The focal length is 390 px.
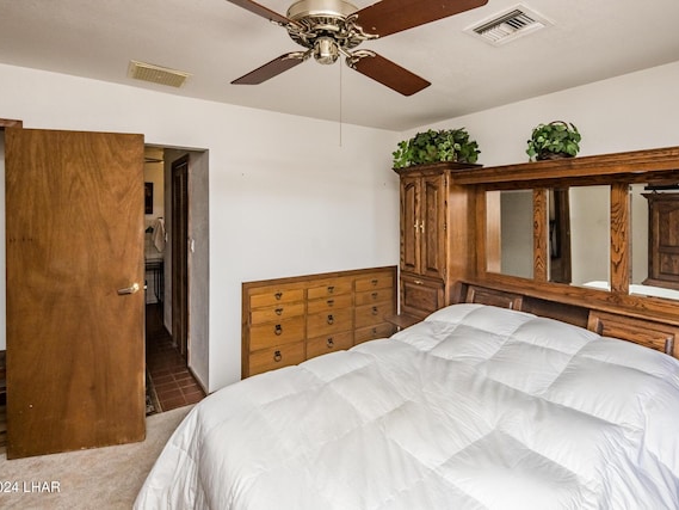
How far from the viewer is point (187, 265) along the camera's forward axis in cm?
396

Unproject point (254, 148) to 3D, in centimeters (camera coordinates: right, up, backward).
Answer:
(-74, 93, -345)

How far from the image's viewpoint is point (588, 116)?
2.71m

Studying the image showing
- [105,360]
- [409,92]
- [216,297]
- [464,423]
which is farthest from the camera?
[216,297]

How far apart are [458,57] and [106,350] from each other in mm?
2901

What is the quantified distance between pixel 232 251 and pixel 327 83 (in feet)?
5.16

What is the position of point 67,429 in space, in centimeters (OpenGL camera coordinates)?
(-174, -112, -258)

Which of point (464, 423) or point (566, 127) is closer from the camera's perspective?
point (464, 423)

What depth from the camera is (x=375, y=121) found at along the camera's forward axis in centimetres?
384

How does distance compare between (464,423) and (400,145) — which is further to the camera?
(400,145)

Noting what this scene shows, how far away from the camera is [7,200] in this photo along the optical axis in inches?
95.3

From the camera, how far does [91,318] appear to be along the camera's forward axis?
260 cm

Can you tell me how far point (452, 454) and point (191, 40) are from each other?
2337mm

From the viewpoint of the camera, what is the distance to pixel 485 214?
10.6ft

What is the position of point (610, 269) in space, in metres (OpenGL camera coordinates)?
(1.73, -0.09, -2.41)

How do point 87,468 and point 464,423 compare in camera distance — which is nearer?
point 464,423

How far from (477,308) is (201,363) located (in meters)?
2.48

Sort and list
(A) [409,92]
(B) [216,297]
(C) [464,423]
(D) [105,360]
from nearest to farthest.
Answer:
(C) [464,423], (A) [409,92], (D) [105,360], (B) [216,297]

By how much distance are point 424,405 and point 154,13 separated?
2.17 m

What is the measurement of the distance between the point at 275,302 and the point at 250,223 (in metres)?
0.74

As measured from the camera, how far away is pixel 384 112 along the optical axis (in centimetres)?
352

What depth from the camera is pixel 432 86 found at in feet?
9.20

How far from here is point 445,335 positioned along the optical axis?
7.95ft
